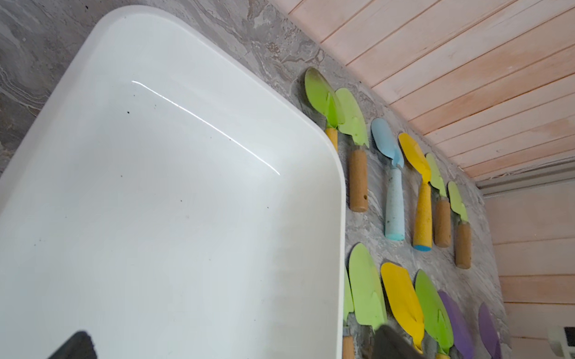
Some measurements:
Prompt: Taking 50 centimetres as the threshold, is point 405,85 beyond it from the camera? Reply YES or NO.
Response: YES

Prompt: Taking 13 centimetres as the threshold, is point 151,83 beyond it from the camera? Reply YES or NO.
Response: YES

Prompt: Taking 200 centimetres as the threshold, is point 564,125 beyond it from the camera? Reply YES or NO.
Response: NO

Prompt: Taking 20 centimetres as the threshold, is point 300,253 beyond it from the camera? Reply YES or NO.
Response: YES

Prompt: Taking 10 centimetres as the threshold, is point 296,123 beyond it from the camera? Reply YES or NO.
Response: YES

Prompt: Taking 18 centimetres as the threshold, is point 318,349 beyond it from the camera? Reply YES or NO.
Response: YES

